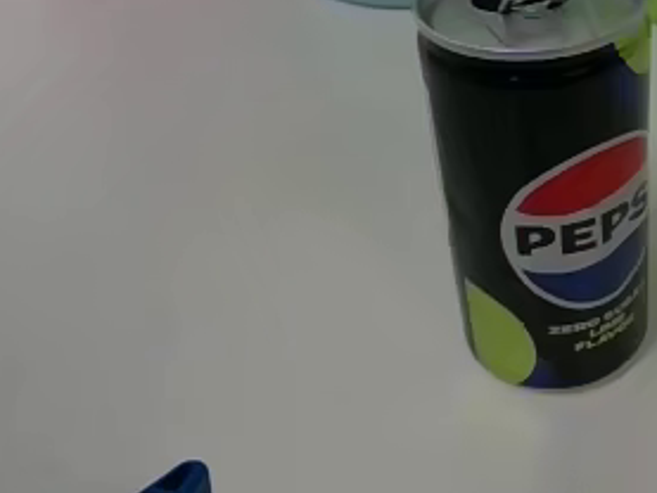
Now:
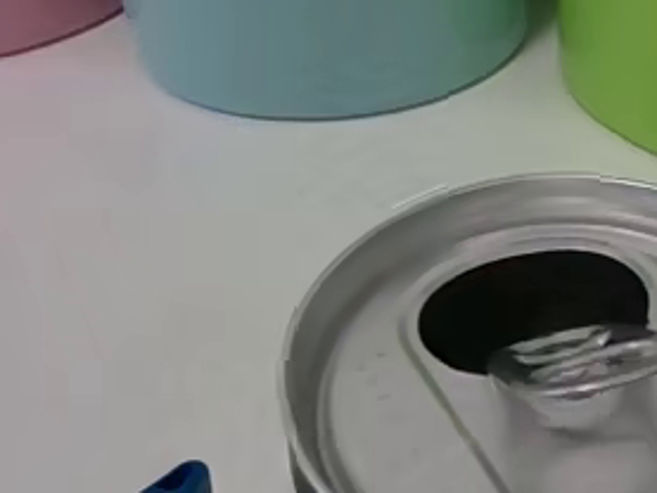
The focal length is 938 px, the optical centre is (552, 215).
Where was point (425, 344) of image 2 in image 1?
[473, 5]
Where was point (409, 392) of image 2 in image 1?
[466, 15]
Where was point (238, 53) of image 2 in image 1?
out of view
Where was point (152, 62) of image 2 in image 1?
out of view
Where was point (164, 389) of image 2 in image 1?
[331, 152]
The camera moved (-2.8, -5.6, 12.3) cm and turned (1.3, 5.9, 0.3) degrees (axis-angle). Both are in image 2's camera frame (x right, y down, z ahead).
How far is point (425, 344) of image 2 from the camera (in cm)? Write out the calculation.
Match in image 1: (473, 5)
Lens distortion: small
Without the rotation = (473, 5) rotated by (-1.3, -5.9, -0.3) degrees = (374, 25)
Shift in y = 25 − 344 = -319 px
Pixels from centre = 25 − 215 = -190 px
Depth = (focal length × move down − pixels from centre × move ahead) / shift = (938 × (-5.6) − (-190) × 12.3) / (-319) = (-5252.8 − (-2337)) / (-319) = -2915.8 / (-319) = 9.1 cm
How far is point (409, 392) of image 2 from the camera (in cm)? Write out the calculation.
Match in image 1: (466, 15)
Lens distortion: small
Without the rotation = (466, 15) rotated by (-1.3, -5.9, -0.3) degrees = (367, 35)
Shift in y = 35 − 392 = -357 px
Pixels from centre = 35 − 215 = -180 px
Depth = (focal length × move down − pixels from centre × move ahead) / shift = (938 × (-5.6) − (-180) × 12.3) / (-357) = (-5252.8 − (-2214)) / (-357) = -3038.8 / (-357) = 8.5 cm
